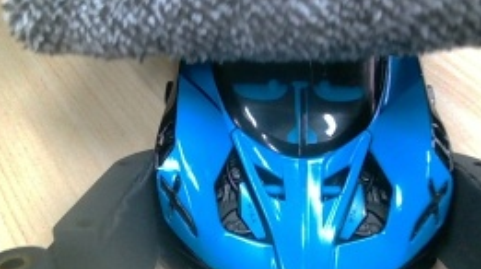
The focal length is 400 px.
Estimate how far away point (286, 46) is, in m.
0.079
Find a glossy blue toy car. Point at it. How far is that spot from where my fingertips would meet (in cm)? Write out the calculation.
Where the fingertips would meet: pixel (292, 175), depth ~ 11.2 cm
Glossy blue toy car: pixel (303, 157), depth ~ 7.5 cm
Forward = object depth - fingertip depth = 7.5 - 11.2 = -3.7 cm
Right of the fingertips ~ -0.1 cm
Down from the fingertips ~ -0.6 cm
Straight-line distance = sqrt(forward**2 + right**2 + down**2) = sqrt((-3.7)**2 + (-0.1)**2 + (-0.6)**2) = 3.7 cm
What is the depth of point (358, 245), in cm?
7.1
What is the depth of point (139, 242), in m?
0.077
